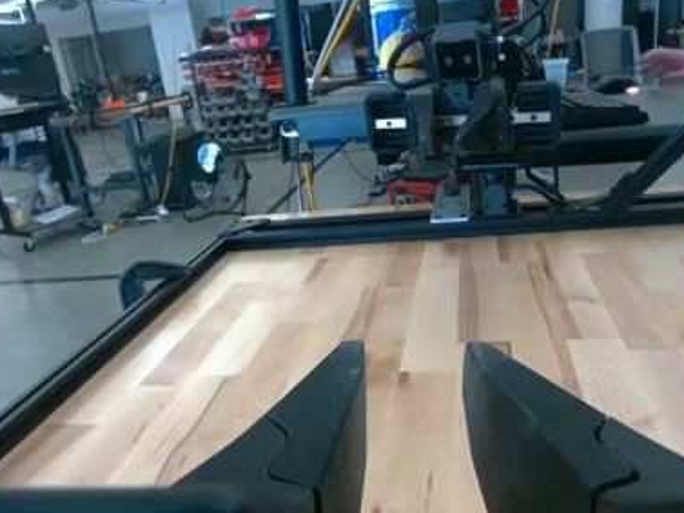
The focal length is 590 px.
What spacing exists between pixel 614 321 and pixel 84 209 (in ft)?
11.629

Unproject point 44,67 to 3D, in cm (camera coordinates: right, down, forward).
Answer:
(-176.5, -112.0, 354.5)

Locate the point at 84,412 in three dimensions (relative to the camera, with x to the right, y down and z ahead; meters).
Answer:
(-0.179, 0.108, 0.411)

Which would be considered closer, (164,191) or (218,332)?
(218,332)

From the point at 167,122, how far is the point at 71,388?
131.59 inches

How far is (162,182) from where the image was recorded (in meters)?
3.514

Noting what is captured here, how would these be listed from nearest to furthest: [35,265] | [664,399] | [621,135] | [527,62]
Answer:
[664,399] < [527,62] < [621,135] < [35,265]

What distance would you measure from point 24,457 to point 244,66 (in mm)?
3346

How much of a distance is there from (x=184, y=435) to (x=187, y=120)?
3479 millimetres

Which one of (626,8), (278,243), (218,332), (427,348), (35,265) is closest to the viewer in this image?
(427,348)

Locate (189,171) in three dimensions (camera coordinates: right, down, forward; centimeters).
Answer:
(-89.5, -50.1, 349.8)

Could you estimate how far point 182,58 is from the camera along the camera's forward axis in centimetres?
352.3

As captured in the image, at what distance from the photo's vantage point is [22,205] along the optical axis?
361.9cm

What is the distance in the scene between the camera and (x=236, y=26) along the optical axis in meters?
3.504

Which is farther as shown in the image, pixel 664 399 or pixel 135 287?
pixel 135 287

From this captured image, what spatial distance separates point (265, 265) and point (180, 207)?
3071mm

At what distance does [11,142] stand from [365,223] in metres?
3.617

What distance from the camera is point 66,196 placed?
141.04 inches

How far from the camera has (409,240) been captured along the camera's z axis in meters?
0.633

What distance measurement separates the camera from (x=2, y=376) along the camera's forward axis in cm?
205.7

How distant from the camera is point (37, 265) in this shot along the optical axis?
2973 millimetres

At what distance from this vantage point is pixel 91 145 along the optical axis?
3.842m

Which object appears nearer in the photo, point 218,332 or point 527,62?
point 218,332
